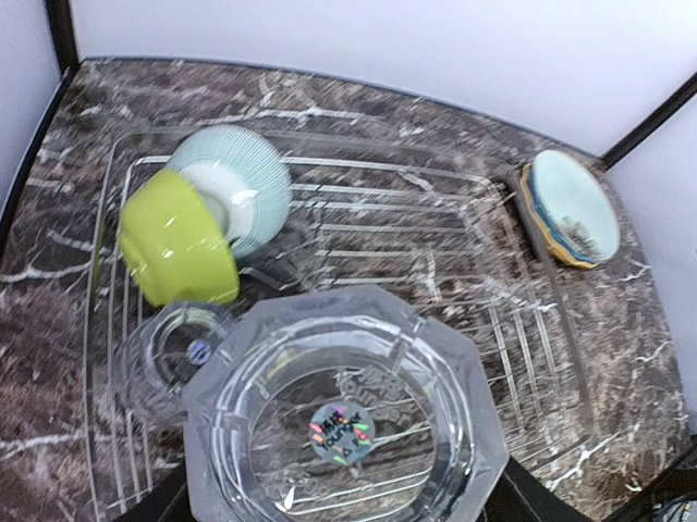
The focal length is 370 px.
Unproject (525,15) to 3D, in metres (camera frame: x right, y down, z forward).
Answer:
(0.298, -0.395, 0.456)

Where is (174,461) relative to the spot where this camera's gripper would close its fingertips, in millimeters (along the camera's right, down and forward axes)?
(-140, 112, 168)

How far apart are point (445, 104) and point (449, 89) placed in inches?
1.48

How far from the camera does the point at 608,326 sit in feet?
1.637

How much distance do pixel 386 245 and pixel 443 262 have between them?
3.02 inches

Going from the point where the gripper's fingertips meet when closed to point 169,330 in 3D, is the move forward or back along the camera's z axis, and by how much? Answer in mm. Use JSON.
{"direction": "forward", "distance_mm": 98}

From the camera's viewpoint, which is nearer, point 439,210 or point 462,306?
point 462,306

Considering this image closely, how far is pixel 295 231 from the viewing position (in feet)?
1.288

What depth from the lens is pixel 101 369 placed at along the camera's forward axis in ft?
0.890

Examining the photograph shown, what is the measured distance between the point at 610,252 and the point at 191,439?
60.6cm

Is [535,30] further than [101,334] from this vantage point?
Yes

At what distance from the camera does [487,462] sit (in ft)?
0.210

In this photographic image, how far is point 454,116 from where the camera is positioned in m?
0.588

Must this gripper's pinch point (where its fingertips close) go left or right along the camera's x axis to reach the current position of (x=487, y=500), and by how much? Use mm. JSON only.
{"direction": "right", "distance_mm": 30}

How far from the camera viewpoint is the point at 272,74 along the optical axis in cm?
49.5

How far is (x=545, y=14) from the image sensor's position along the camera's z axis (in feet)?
1.475

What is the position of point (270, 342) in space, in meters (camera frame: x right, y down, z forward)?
(-0.015, 0.017, 0.077)

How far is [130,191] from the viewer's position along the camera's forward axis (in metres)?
0.350

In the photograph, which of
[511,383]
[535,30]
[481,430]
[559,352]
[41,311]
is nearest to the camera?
[481,430]

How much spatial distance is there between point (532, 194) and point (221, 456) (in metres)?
0.524

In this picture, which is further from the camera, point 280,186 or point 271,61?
point 271,61

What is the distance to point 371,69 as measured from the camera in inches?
21.92

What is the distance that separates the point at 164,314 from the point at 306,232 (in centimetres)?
22.3

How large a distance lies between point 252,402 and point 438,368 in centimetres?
3.9

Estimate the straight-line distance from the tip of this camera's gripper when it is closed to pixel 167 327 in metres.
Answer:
0.140

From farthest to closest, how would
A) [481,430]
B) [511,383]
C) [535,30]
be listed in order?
[535,30], [511,383], [481,430]

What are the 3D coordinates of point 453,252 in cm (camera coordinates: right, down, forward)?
(14.1, -1.2, 45.0)
